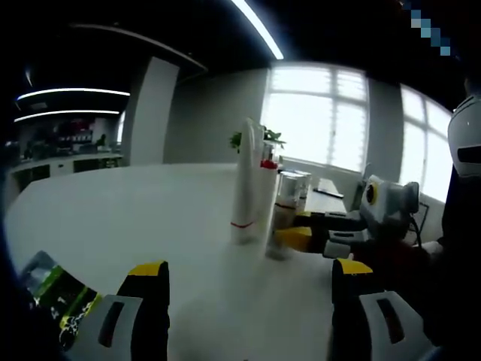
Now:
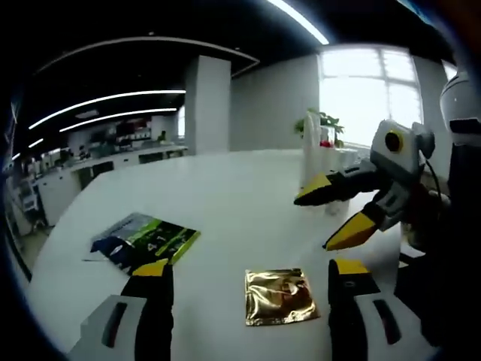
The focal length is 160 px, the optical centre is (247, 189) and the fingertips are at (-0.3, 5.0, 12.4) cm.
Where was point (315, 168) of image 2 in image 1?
[253, 191]
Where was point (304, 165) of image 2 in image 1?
[239, 186]
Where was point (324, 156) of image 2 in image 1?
[264, 177]
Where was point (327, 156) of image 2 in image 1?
[268, 178]
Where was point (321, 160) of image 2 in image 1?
[261, 182]
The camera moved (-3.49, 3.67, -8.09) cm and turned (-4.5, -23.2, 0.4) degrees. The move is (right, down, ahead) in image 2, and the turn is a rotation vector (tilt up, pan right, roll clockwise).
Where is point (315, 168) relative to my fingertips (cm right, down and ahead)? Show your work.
In image 1: (253, 191)
Lens distortion: small
Corrected for the turn = (253, 191) rotated by (4.5, 23.2, -0.4) degrees = (323, 177)
Shift in y = 177 − 168 = 9 px, too small to triangulate
Depth ≈ 29.0 cm
Right of the camera ≈ 13.1 cm
Down from the camera ≈ -4.1 cm
Offset = (right, down, depth) − fingertips = (13.1, -4.1, 29.0) − (-0.3, 5.0, 12.4) = (13.4, -9.1, 16.6) cm
Between the fingers? no
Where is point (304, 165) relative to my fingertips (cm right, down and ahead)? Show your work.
In image 1: (239, 186)
Lens distortion: small
Corrected for the turn = (239, 186) rotated by (4.5, 23.2, -0.4) degrees = (306, 172)
Shift in y = 172 − 165 = 7 px, too small to triangulate
Depth ≈ 29.4 cm
Right of the camera ≈ 11.0 cm
Down from the camera ≈ -4.6 cm
Offset = (right, down, depth) − fingertips = (11.0, -4.6, 29.4) − (-0.3, 5.0, 12.4) = (11.3, -9.6, 17.0) cm
Between the fingers? no
